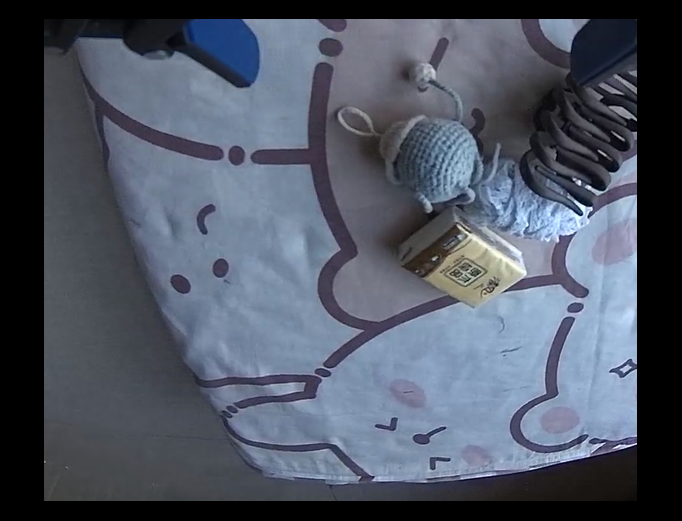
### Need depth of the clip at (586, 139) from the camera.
about 24.8 centimeters

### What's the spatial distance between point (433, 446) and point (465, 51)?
about 39.3 centimeters

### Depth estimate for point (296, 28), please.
about 26.6 centimeters

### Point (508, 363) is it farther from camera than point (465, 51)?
yes

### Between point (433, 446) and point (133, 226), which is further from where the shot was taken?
point (433, 446)

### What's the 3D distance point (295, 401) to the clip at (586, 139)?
about 34.6 centimeters

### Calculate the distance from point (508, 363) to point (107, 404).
about 73.0 centimeters

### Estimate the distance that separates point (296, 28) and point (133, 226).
about 20.7 centimeters

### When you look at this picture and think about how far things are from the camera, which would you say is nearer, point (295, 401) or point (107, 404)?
point (295, 401)

